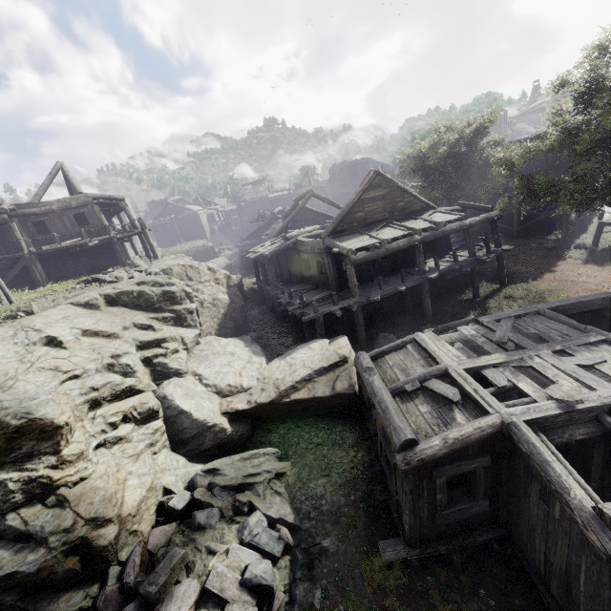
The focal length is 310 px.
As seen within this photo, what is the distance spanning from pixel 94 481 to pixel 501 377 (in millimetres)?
10844

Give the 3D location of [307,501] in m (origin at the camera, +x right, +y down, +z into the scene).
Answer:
(0.07, 5.87, 9.14)

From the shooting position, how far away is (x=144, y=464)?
30.5 ft

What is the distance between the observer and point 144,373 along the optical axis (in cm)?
1111

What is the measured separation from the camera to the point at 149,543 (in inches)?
301

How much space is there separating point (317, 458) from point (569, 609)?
6.63 metres

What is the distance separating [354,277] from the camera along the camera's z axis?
52.0ft

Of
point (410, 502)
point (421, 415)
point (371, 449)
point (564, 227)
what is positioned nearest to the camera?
point (410, 502)

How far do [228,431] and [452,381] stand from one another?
25.4 feet

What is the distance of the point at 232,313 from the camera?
2045 centimetres

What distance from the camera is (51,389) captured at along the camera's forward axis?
27.8 ft

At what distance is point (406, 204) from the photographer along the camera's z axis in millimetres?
19344

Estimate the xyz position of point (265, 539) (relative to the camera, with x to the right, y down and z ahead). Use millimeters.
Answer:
(-1000, 5913, 7707)

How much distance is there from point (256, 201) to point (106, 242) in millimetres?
42855

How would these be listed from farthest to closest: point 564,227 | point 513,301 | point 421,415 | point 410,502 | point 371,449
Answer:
point 564,227 > point 513,301 > point 371,449 > point 421,415 > point 410,502

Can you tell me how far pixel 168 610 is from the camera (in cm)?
620

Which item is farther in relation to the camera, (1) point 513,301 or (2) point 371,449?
(1) point 513,301

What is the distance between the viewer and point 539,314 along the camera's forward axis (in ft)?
35.1

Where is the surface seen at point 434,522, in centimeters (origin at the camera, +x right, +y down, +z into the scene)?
(301, 506, 712)

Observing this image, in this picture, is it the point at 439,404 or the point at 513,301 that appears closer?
the point at 439,404

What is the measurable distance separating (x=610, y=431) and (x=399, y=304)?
551 inches

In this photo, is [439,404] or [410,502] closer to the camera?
[410,502]

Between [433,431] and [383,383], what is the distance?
212 cm
